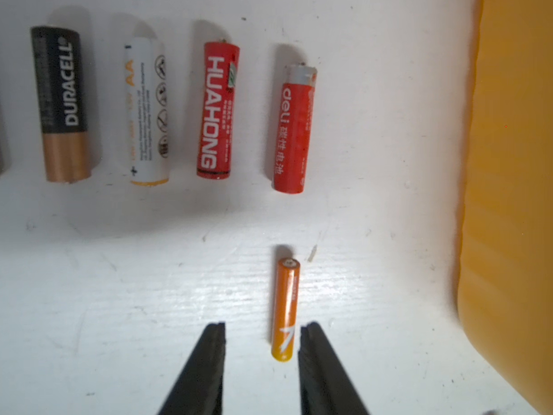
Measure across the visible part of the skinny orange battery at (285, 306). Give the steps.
Real span ≈ 4.4 cm
Opposite edges: (281, 361), (289, 257)
Span in the image = √((289 - 281)² + (361 - 257)²) = 104 px
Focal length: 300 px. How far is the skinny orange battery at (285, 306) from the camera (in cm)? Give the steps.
Depth = focal length × real span / span in the image = 300 × 4.4 / 104 = 12.7 cm
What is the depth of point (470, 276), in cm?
14.6
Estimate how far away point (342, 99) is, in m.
0.133
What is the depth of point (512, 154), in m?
0.120
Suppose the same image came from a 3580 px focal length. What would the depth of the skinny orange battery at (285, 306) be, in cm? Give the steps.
Depth = focal length × real span / span in the image = 3580 × 4.4 / 104 = 151.5 cm
